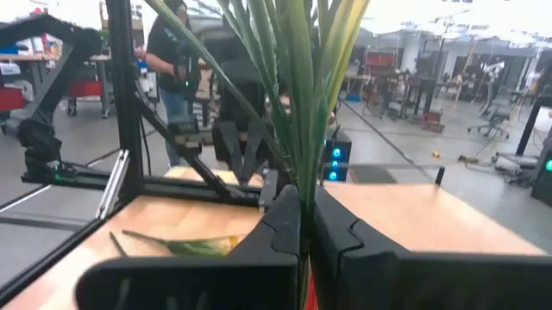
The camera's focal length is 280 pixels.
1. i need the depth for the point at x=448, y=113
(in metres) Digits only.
4.263
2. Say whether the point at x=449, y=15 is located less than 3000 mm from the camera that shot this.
No
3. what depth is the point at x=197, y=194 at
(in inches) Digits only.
25.3
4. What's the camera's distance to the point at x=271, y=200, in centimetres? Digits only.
62.5
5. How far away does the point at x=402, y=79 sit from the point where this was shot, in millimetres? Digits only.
4401
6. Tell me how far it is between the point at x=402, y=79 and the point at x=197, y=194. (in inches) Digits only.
178.1
